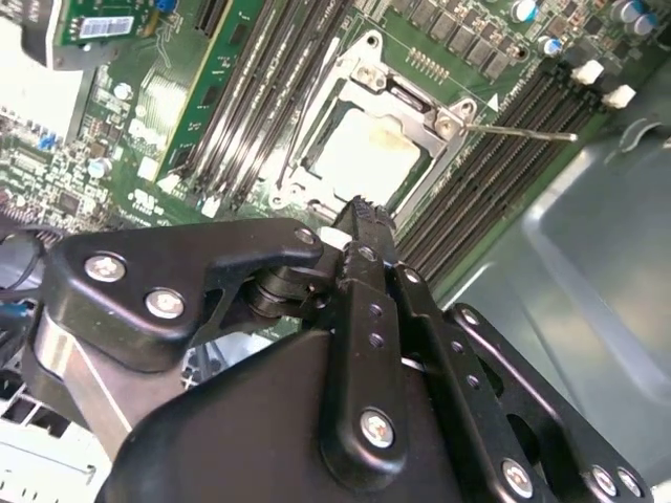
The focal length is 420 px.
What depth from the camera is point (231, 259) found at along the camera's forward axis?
8.9 centimetres

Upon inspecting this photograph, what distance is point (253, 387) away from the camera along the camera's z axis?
67 mm

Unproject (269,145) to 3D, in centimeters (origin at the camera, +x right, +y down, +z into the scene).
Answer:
(-3.3, -5.4, 21.4)

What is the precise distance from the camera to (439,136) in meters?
0.205

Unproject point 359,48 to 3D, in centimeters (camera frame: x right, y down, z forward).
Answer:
(1.2, -9.2, 19.0)

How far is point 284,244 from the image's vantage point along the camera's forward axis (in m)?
0.105

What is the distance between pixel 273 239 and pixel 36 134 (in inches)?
7.53

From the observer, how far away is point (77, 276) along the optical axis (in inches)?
2.54

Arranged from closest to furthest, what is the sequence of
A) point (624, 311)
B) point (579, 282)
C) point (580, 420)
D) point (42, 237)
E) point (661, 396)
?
point (580, 420)
point (661, 396)
point (624, 311)
point (579, 282)
point (42, 237)

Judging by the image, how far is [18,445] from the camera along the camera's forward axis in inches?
8.86

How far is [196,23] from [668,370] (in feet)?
0.723

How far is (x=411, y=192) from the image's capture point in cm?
22.1

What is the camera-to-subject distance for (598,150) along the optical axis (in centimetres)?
20.6

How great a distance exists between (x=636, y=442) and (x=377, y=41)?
0.182 m

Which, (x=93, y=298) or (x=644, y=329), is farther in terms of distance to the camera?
(x=644, y=329)

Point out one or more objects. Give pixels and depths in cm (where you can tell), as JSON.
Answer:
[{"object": "cover", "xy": [440, 157], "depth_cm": 21.3}, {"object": "thin metal locking lever", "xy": [524, 132]}, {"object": "cpu", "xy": [367, 157], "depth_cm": 21.0}]

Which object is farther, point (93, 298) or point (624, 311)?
point (624, 311)

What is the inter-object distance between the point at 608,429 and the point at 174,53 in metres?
0.233
